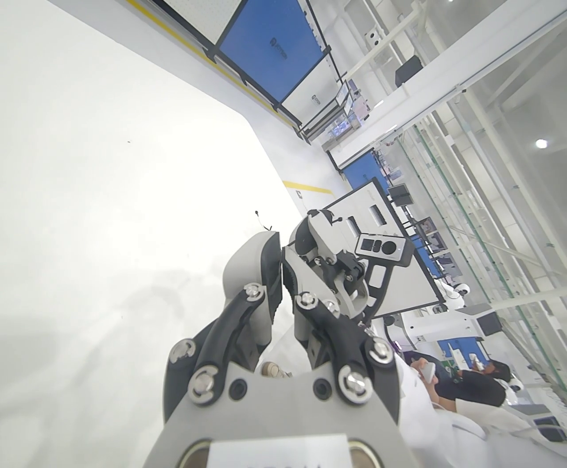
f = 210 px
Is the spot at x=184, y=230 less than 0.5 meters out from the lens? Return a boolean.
True

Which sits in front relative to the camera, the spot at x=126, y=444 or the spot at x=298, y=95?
The spot at x=126, y=444.

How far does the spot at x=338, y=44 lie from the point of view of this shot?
Roughly 3.62 meters.

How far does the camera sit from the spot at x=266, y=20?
Roughly 1.84 meters.

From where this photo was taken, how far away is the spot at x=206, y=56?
Roughly 1.90 meters.

